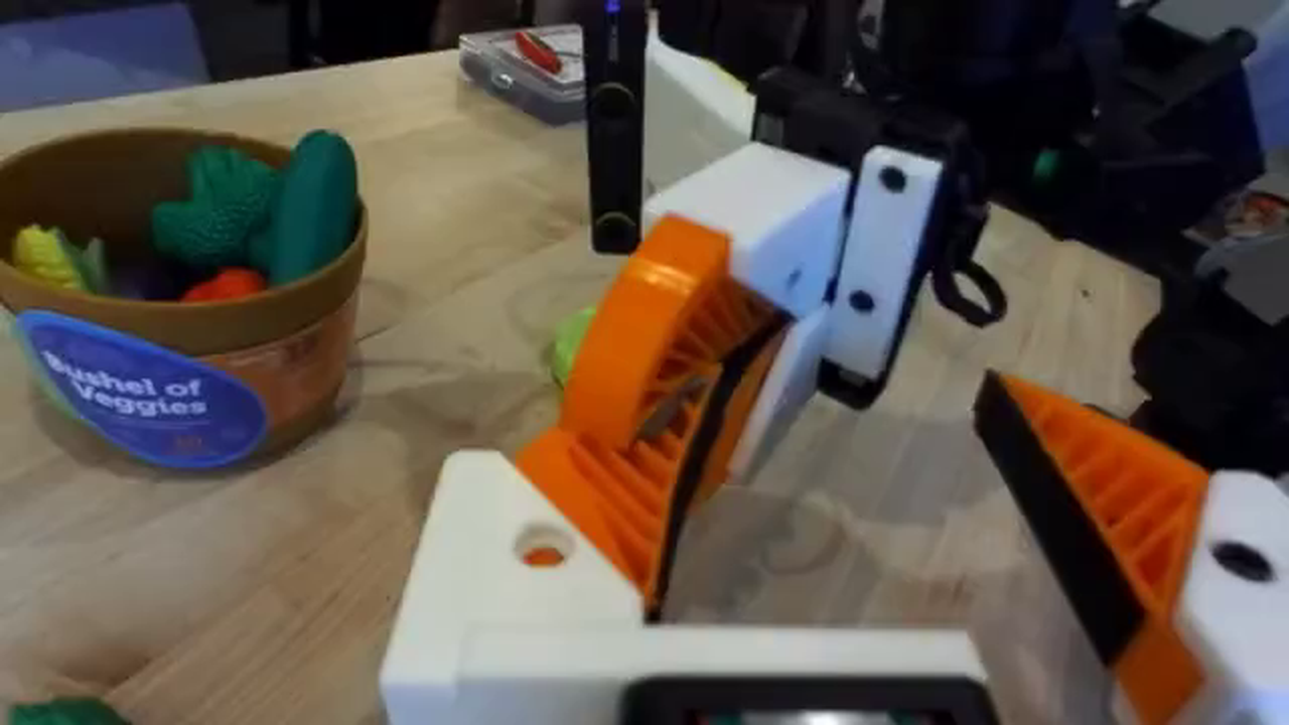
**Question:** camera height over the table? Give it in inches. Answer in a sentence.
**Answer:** The camera is 10.8 inches above the table.

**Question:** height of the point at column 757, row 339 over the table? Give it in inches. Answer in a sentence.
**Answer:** The point at column 757, row 339 is 6.6 inches above the table.

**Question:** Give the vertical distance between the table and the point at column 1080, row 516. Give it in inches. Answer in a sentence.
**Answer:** Measured up from the table, the point at column 1080, row 516 is at 8.3 inches.

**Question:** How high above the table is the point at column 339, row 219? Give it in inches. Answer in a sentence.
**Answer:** Relative to the table, the height of the point at column 339, row 219 is 4.0 inches.

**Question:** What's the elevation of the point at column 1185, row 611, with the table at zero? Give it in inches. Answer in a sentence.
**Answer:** Relative to the table, the height of the point at column 1185, row 611 is 8.6 inches.

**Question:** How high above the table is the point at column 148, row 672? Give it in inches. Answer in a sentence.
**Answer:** Measured up from the table, the point at column 148, row 672 is at 0.0 inches.

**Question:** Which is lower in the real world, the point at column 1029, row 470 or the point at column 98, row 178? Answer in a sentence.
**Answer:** The one that's lower is the point at column 98, row 178.

